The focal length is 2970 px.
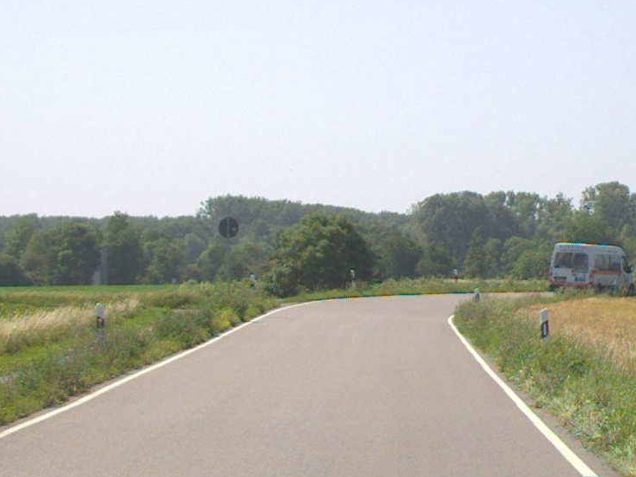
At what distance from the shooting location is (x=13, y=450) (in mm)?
26450

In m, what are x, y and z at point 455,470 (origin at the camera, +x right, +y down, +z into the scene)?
(1.08, 1.83, 23.50)

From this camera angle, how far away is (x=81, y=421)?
30.8 m

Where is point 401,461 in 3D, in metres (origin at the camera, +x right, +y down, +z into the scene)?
(0.69, 1.83, 24.55)

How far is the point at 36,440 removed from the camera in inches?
1091

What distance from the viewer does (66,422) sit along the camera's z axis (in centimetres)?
3108

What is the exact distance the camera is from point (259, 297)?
3104 inches

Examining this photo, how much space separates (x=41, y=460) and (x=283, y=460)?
6.81 ft

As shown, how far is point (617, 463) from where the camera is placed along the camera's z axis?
24942 mm

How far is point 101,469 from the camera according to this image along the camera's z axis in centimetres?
2385

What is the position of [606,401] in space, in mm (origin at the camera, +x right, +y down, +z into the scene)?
(3018, 1693, 31084)

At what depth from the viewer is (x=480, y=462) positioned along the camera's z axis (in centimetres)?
2481

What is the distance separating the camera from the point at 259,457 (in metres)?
24.7
